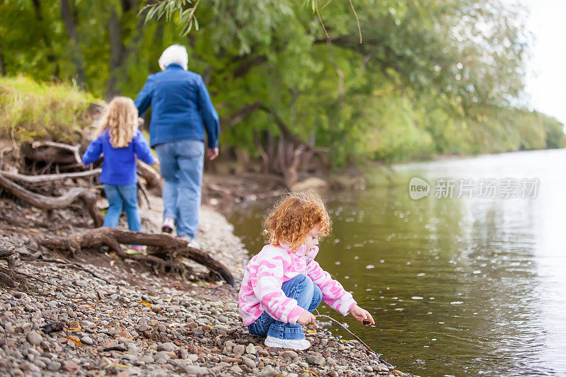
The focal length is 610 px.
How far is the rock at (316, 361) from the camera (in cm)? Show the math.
Opposite edges: (305, 358), (325, 361)
Physical size: about 12.1 cm
Size in the image = sqrt((325 - 305)^2 + (361 - 358)^2) = 20 px
Depth = focal length * physical size / size in the image = 610 * 12.1 / 20 = 369.1 cm
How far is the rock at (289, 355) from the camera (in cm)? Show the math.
Opposite edges: (282, 353), (297, 356)
Physical size: about 9.5 cm
Size in the image = sqrt((297 - 282)^2 + (356 - 353)^2) = 15 px
Depth = focal length * physical size / size in the image = 610 * 9.5 / 15 = 386.3 cm
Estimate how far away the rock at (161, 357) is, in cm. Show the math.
Opposite edges: (153, 357), (170, 357)
Physical size: about 9.5 cm
Size in the image = 170 - 153 = 17 px
Depth = focal length * physical size / size in the image = 610 * 9.5 / 17 = 340.9 cm
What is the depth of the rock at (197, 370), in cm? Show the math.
Opposite edges: (184, 369), (208, 371)
Physical size: about 12.5 cm
Size in the image = sqrt((208 - 184)^2 + (371 - 369)^2) = 24 px
Depth = focal length * physical size / size in the image = 610 * 12.5 / 24 = 317.7 cm
